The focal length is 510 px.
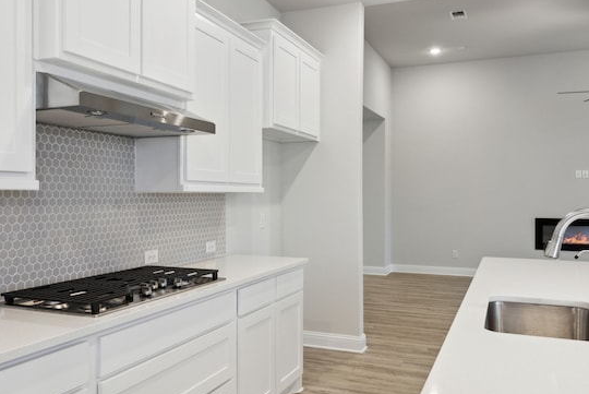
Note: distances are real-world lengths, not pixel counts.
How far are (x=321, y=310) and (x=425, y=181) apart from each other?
13.6 ft

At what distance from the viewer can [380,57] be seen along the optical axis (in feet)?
23.7

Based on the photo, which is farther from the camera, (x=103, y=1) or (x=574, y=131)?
(x=574, y=131)

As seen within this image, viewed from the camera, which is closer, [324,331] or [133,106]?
[133,106]

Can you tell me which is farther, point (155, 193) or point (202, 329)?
point (155, 193)

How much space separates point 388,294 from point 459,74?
3502mm

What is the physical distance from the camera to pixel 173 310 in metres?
2.09

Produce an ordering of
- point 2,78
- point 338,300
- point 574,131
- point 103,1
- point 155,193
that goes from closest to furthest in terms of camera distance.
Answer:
1. point 2,78
2. point 103,1
3. point 155,193
4. point 338,300
5. point 574,131

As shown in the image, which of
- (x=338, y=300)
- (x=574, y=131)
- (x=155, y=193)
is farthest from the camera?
(x=574, y=131)

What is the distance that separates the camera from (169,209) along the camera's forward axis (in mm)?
2993

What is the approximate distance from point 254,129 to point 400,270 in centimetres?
543

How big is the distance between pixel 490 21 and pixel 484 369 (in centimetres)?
529

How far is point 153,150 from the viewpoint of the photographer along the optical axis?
2.63m

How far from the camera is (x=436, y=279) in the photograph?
24.4ft

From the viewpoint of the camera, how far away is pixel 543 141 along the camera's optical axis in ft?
23.7

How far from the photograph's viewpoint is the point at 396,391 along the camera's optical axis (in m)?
3.44

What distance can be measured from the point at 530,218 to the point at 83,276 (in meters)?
6.52

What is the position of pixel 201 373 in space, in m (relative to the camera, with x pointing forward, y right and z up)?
(2.27, -0.41, -0.78)

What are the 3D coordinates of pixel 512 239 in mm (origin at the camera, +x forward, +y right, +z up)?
(7367, 3127, -611)

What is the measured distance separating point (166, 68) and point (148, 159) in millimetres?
541

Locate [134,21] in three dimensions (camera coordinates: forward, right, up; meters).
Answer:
(2.13, -0.67, 0.73)

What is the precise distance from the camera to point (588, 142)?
696 centimetres

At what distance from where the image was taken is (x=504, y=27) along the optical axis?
232 inches
